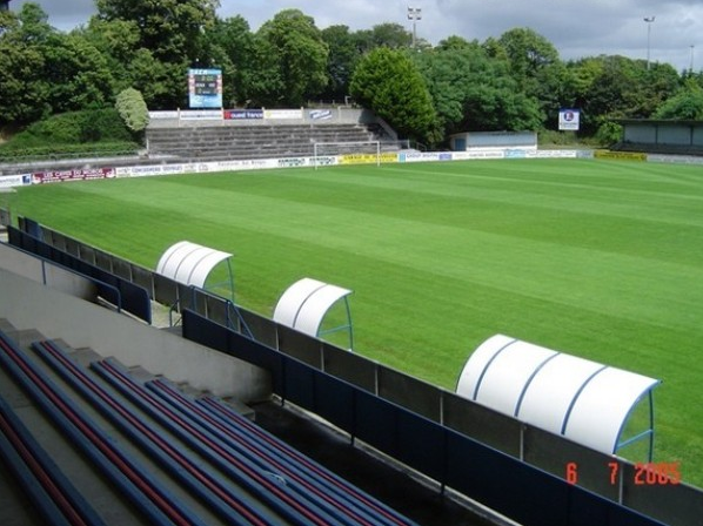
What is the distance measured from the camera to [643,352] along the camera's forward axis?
17.5 metres

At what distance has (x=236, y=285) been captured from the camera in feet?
78.1

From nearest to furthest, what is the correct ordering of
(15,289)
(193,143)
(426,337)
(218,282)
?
(15,289) < (426,337) < (218,282) < (193,143)

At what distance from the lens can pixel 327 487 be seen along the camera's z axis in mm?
9781

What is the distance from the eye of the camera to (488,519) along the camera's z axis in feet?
35.5

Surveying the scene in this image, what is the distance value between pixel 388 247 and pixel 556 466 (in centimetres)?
1912

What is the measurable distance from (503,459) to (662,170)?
182ft

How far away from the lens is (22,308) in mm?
13789

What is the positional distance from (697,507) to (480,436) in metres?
3.34

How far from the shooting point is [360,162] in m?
69.6

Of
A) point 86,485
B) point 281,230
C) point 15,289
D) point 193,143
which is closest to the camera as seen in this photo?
point 86,485

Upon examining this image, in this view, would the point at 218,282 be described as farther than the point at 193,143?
No

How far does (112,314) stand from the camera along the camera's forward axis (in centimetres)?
1396

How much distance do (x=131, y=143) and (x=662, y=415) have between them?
6256cm

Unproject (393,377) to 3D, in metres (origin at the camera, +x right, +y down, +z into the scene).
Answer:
(0.67, 1.83, 13.05)

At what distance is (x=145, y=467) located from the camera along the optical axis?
8.33 meters

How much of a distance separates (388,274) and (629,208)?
1885 cm

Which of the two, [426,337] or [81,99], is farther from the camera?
[81,99]

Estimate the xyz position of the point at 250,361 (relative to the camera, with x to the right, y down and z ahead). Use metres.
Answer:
(-1.87, 1.83, 15.23)

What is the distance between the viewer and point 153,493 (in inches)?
297

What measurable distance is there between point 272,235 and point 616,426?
2260 cm

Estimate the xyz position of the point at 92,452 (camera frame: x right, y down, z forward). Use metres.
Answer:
(-2.59, 1.90, 8.18)

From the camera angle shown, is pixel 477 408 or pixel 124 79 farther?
pixel 124 79
